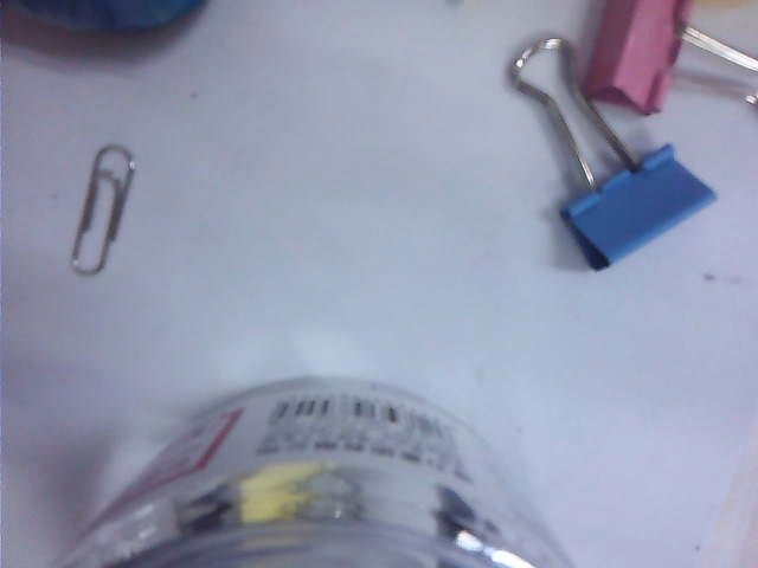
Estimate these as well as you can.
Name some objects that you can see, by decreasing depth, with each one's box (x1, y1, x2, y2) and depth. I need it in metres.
1. blue binder clip: [512, 38, 715, 270], 0.112 m
2. pink binder clip: [583, 0, 758, 114], 0.107 m

